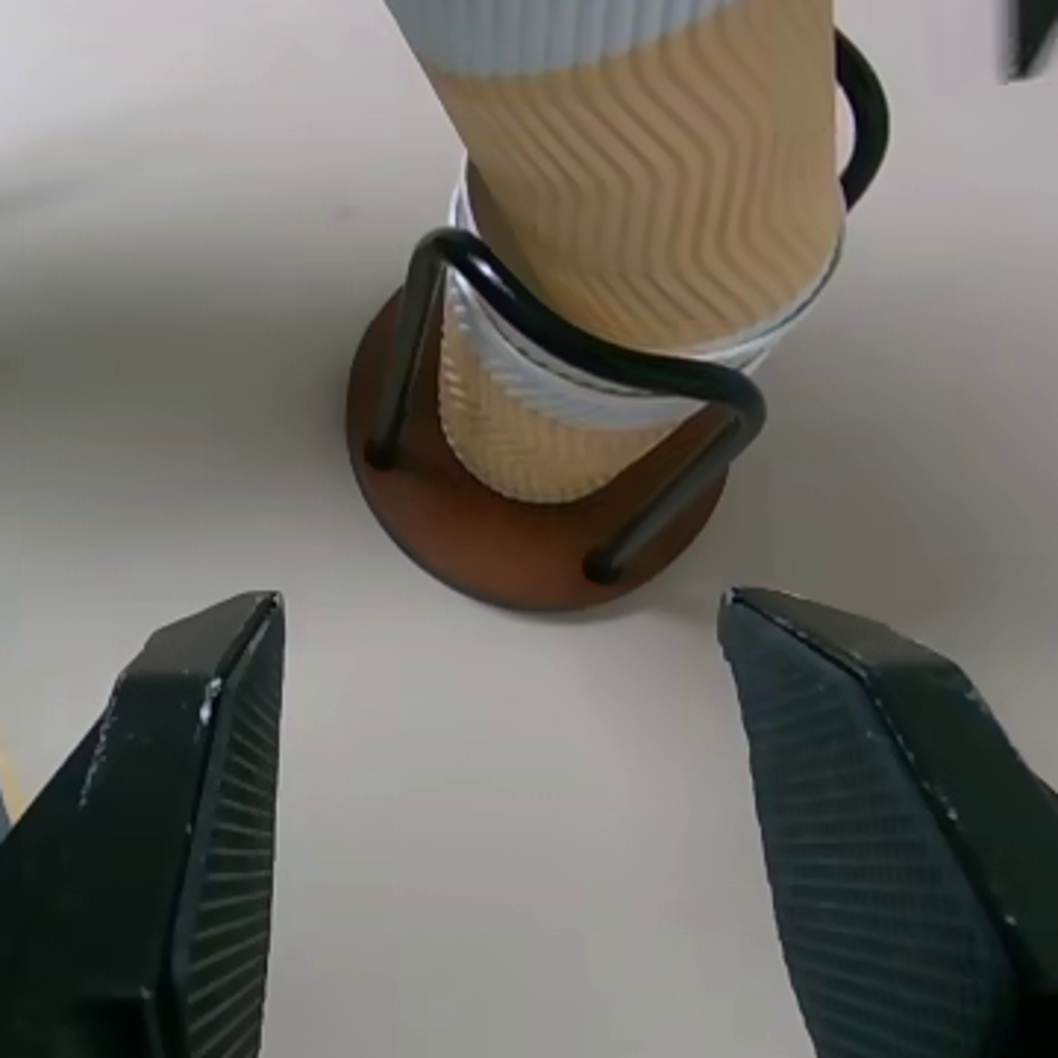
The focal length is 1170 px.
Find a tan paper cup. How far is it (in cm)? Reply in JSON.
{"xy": [627, 60], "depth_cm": 15.3}
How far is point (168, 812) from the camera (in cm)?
6.7
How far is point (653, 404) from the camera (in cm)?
22.3
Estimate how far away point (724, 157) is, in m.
0.173
